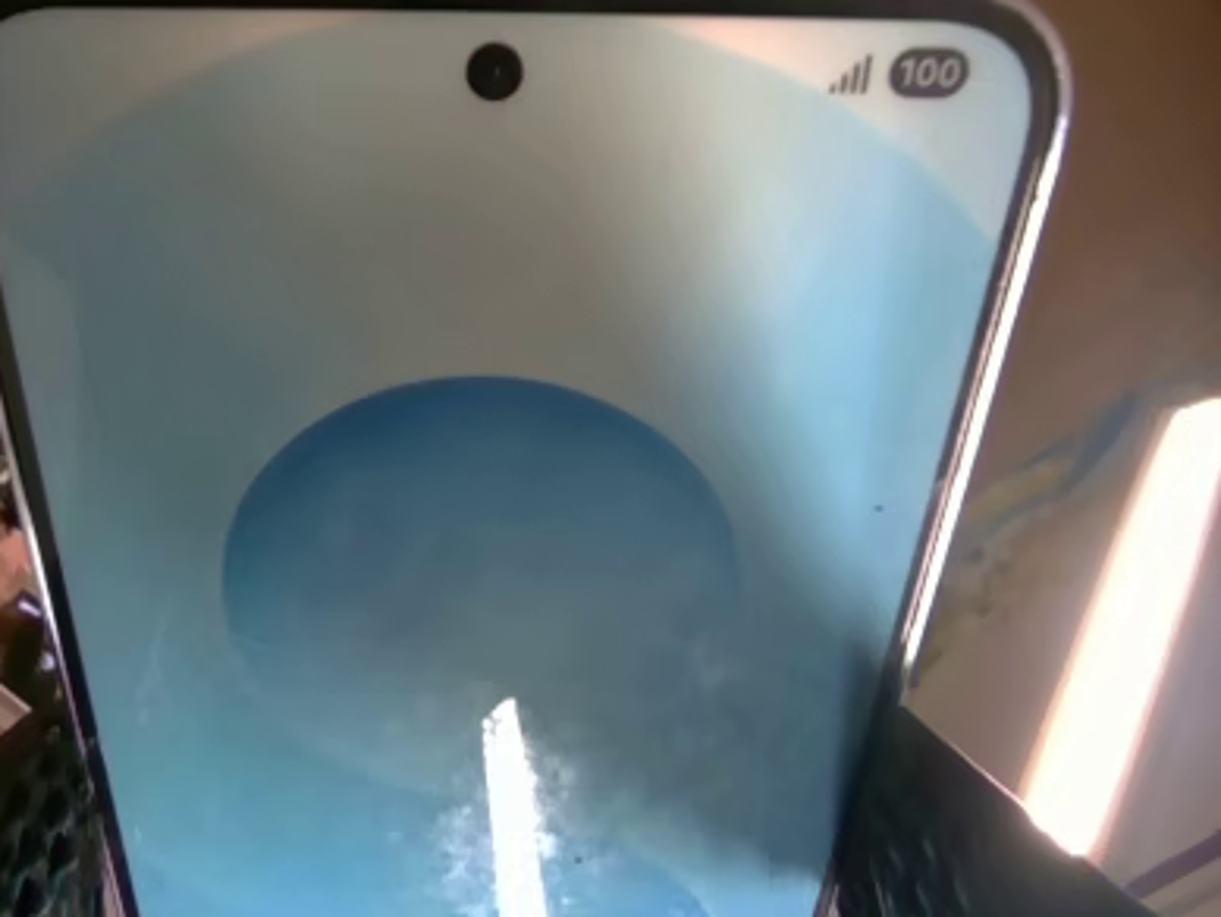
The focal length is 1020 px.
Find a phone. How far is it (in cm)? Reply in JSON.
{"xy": [500, 277], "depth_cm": 6.8}
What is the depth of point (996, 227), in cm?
6.6
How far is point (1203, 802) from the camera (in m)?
2.030
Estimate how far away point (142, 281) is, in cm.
6.9
